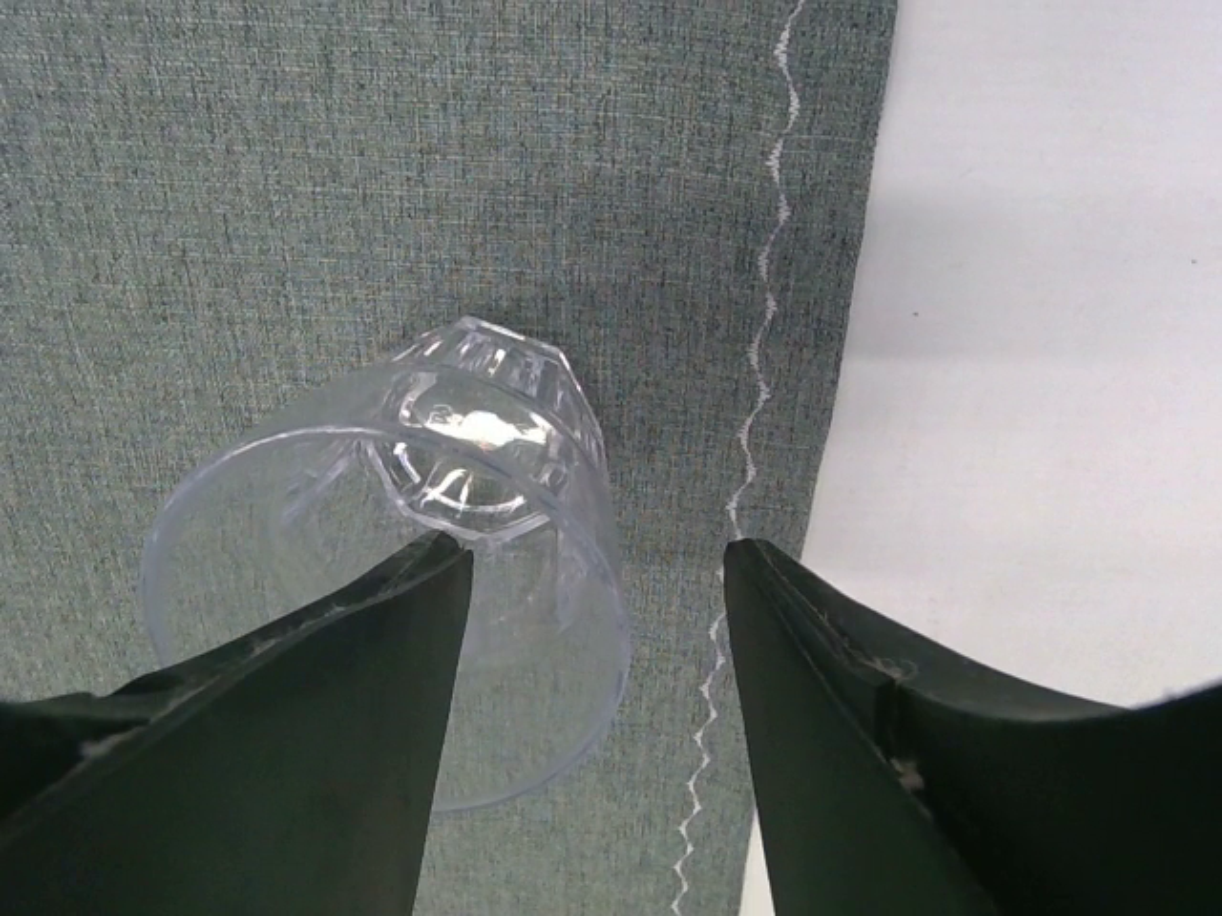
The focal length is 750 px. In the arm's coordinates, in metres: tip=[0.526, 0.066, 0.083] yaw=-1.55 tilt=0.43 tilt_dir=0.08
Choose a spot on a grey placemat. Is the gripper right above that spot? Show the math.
Grey placemat: at (256, 191)
Going straight down, the gripper lands at: (603, 428)
Gap right in the image ≈ -0.085 m
Gap up in the image ≈ 0.061 m
Image right, in the arm's axes = (cos(yaw), sin(yaw)) = (cos(-1.55), sin(-1.55)) = (0.021, -1.000)
Image up, in the arm's axes = (-sin(yaw), cos(yaw)) = (1.000, 0.021)
Move = gap right × image right + gap up × image up = -0.085 × (0.021, -1.000) + 0.061 × (1.000, 0.021) = (0.059, 0.086) m
Target = tip + move = (0.526, 0.066) + (0.059, 0.086) = (0.585, 0.152) m
Distance to move = √(0.059² + 0.086²) = 0.104 m
Lined up (within 0.02 m)? 0.104 ≥ 0.02, so no
